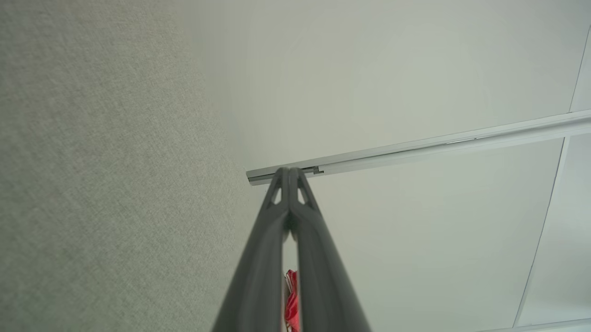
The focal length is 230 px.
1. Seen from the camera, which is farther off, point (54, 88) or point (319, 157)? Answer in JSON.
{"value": "point (319, 157)"}
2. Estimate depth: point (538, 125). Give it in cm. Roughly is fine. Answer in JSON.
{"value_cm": 65}
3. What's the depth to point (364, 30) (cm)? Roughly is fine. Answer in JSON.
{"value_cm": 59}
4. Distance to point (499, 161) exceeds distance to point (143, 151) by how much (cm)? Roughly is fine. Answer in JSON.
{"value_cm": 50}
